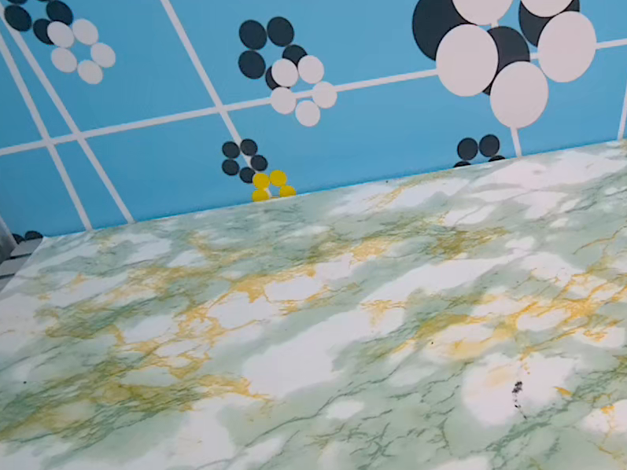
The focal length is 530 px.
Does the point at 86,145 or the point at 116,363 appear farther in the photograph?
the point at 86,145

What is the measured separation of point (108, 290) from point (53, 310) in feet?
0.109

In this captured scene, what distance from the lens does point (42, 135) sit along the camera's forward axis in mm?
493

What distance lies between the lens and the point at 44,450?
0.947 ft

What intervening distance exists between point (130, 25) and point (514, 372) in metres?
0.370

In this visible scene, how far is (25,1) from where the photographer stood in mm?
452

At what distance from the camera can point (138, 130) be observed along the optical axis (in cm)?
48.9

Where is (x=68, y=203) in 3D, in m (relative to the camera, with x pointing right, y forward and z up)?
(-0.192, 0.519, 0.020)

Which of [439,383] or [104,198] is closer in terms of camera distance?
[439,383]

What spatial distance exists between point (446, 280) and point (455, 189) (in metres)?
0.119

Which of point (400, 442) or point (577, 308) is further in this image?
point (577, 308)

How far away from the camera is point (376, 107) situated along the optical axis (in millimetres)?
477

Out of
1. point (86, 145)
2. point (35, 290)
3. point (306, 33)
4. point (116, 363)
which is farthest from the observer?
point (86, 145)

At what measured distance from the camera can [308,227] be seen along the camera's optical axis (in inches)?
16.44

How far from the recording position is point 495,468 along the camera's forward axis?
20.5cm

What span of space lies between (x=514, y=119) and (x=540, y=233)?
0.172 metres

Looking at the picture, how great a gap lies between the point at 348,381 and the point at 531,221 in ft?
0.586

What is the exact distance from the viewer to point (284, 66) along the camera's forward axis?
18.35 inches

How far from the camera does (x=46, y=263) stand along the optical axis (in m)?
0.454

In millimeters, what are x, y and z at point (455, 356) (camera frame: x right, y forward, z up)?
(75, 266, -59)

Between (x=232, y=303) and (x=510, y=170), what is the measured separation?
243 millimetres

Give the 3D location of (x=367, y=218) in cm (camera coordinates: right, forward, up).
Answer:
(4.5, 41.1, 1.1)

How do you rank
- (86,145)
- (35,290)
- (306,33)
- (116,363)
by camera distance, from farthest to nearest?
(86,145) → (306,33) → (35,290) → (116,363)
